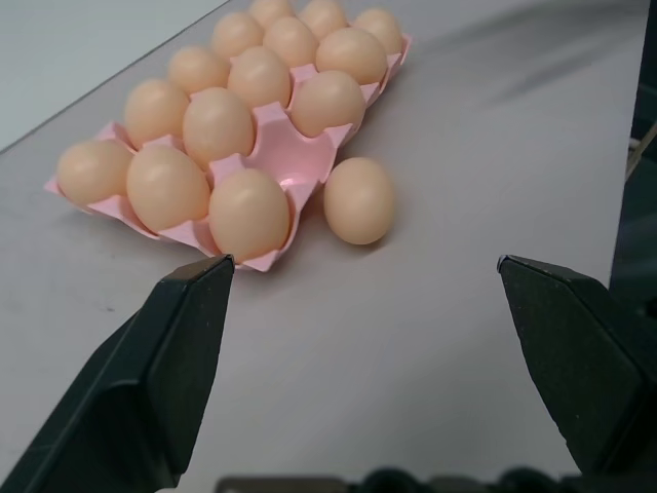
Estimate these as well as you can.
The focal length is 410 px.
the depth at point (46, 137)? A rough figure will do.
Roughly 27 centimetres.
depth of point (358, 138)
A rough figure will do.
That's 27 centimetres.
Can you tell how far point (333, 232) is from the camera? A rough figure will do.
Estimated at 22 centimetres.
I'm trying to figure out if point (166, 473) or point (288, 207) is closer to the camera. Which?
Point (166, 473) sits closer.
